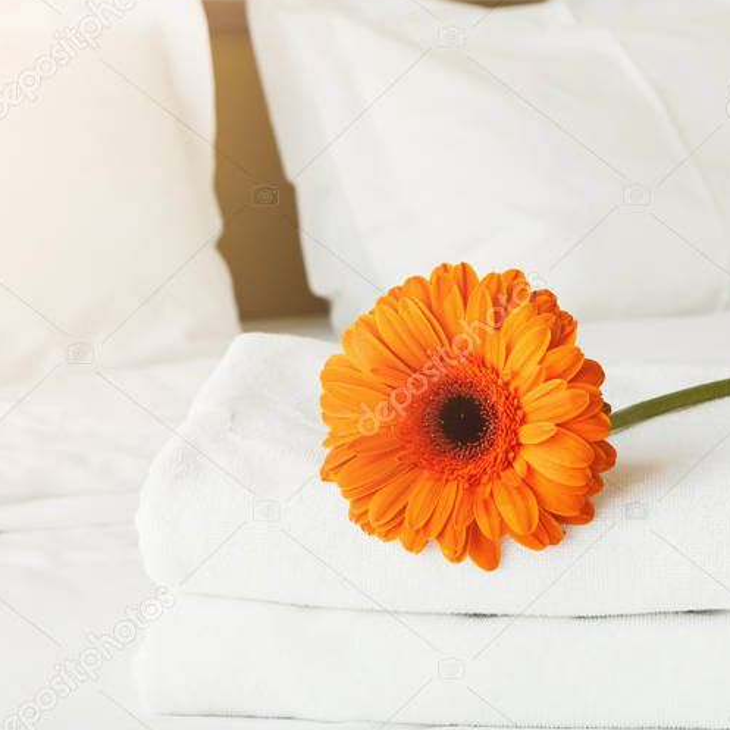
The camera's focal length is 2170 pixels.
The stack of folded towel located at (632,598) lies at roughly 77 centimeters from the camera.
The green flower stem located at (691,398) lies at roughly 85 centimeters from the camera.
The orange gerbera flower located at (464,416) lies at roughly 78 centimeters from the camera.
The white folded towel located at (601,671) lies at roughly 78 centimeters from the camera.
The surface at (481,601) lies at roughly 77 centimeters from the camera.
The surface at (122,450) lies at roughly 106 centimeters from the camera.
